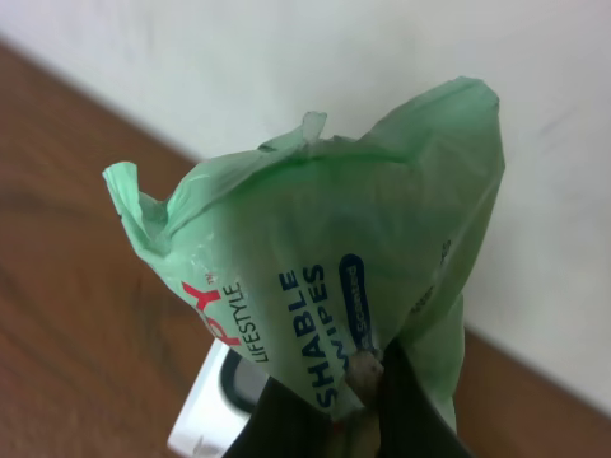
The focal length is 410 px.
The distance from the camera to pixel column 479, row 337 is 30 centimeters.
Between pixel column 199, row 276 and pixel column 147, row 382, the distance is 18 centimeters.
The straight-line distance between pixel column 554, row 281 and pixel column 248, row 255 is 22 centimeters.
